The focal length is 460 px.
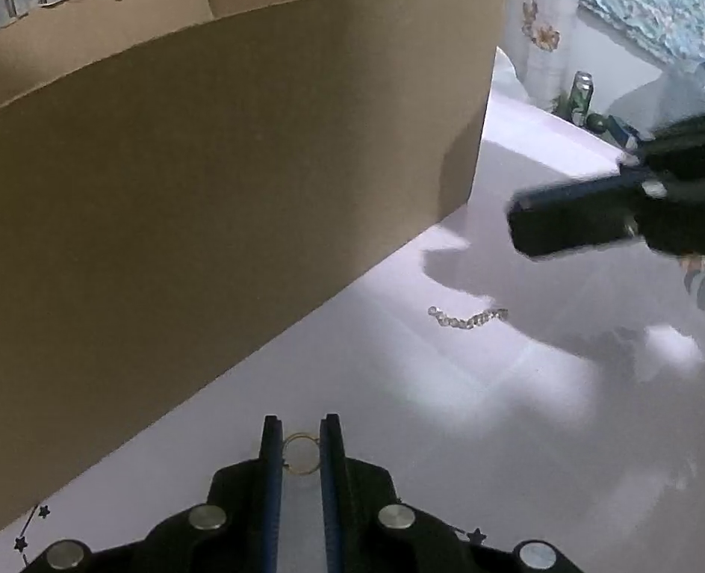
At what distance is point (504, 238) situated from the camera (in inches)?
8.01

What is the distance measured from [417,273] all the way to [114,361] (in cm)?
12.0

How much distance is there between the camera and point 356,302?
17.4cm

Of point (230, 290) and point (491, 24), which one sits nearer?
point (230, 290)

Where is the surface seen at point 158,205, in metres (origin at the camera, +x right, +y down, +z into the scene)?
(-0.043, -0.019, 0.096)

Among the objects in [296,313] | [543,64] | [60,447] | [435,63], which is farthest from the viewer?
[543,64]

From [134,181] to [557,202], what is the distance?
114 mm

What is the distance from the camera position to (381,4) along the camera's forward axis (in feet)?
0.352

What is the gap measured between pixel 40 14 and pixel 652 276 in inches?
14.30

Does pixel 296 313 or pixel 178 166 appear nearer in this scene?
pixel 178 166

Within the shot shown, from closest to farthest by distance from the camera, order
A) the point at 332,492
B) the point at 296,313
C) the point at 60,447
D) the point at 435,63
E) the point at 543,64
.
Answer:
1. the point at 332,492
2. the point at 60,447
3. the point at 435,63
4. the point at 296,313
5. the point at 543,64

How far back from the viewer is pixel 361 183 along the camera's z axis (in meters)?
0.149

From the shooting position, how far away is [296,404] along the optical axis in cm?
14.3

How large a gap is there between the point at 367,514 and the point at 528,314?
0.120m

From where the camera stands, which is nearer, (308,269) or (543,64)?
(308,269)

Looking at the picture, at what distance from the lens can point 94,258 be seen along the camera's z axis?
0.089m

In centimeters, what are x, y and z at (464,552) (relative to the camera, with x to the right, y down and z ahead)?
(1.9, 4.2, 6.4)

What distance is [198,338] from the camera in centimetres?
13.1

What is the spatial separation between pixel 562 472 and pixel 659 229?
0.080 m

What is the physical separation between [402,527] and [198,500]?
0.250 feet

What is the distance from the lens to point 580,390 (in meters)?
0.149

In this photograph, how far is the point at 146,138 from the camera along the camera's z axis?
84 mm

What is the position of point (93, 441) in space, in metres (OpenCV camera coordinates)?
(-0.078, 0.047, 0.118)
